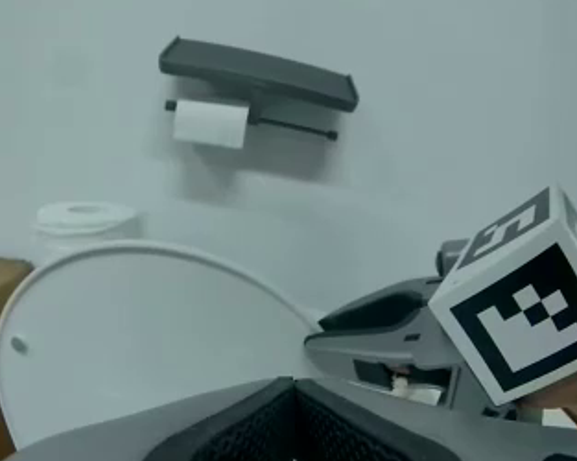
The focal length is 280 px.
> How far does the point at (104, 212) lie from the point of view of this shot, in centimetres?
25.1 cm.
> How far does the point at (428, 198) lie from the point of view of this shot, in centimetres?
53.3 cm.
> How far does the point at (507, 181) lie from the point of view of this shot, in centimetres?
55.3 cm.
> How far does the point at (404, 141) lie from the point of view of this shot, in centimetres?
49.8 cm.
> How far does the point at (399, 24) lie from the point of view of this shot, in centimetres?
43.2 cm.
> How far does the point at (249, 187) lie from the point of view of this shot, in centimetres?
48.2 cm.
